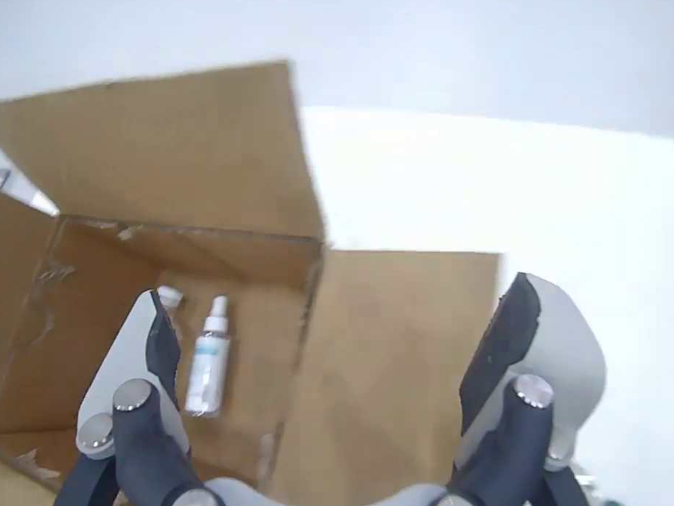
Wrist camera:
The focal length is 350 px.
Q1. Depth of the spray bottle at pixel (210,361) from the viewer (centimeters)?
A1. Its depth is about 40.7 cm.

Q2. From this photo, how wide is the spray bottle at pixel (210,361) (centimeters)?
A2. My estimate is 4.1 cm.

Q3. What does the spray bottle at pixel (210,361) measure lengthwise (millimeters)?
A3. 140 mm or so.

